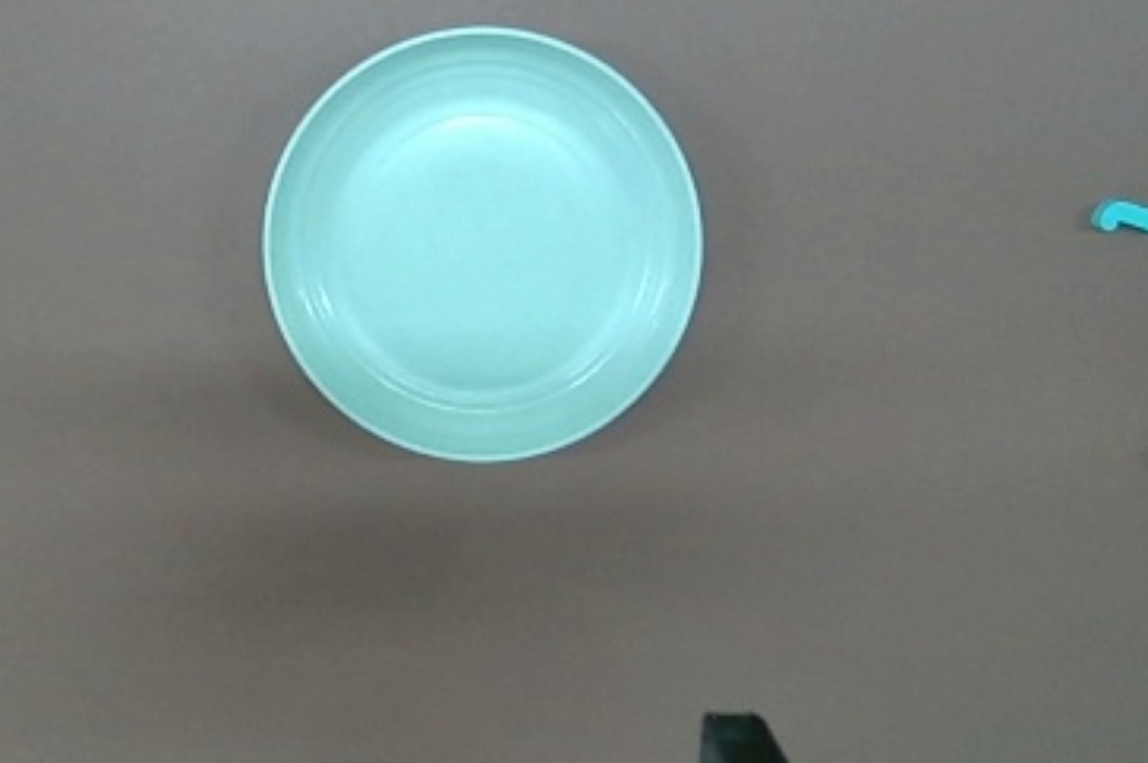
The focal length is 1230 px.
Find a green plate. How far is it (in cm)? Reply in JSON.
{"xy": [484, 234], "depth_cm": 57.1}
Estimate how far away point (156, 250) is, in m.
0.579
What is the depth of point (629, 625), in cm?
60.0
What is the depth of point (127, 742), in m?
0.616
